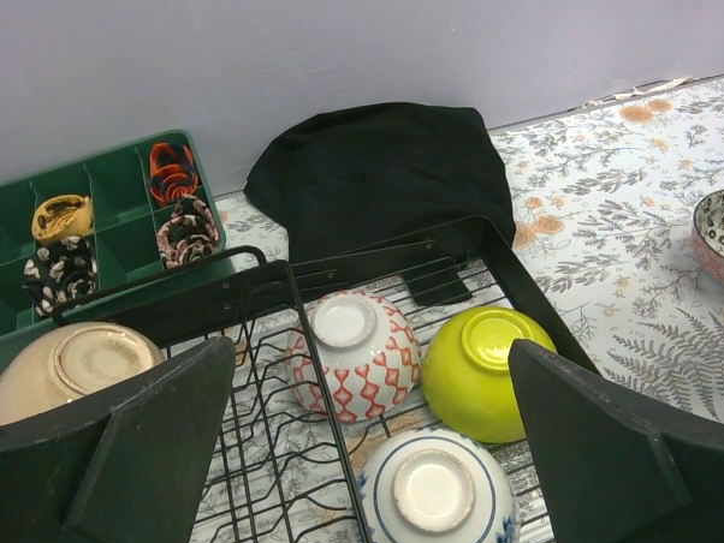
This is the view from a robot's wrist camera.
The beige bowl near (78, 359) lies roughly 10 in from the fingertips.
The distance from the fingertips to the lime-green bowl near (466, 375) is 8 in.
